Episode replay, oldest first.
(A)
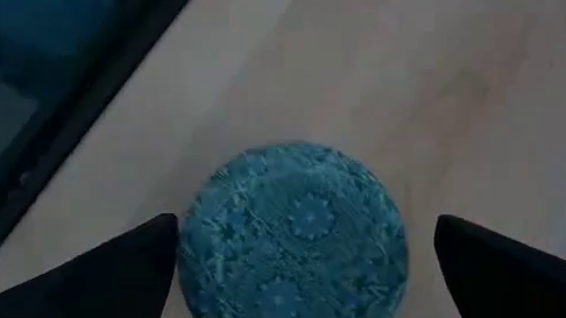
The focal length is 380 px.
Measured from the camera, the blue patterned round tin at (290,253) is 9.4 cm away.
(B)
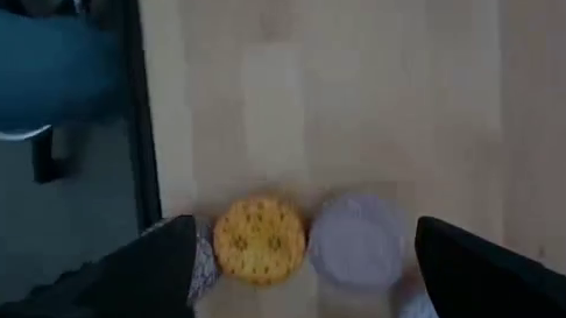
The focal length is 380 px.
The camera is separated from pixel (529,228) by 25.1 cm.
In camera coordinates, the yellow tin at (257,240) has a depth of 24.4 cm.
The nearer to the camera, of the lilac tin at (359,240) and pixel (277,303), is the lilac tin at (359,240).
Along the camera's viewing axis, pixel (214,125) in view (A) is 14.1 cm out.
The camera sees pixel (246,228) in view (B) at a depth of 24.4 cm.
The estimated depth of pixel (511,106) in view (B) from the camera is 24.7 cm.
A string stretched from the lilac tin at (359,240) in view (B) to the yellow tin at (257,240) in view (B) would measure 6.4 cm.
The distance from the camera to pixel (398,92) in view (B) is 25.8 cm.
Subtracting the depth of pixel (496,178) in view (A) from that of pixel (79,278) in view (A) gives -8.4 cm.
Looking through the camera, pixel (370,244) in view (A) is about 9.6 cm away.
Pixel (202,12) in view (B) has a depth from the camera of 27.8 cm.
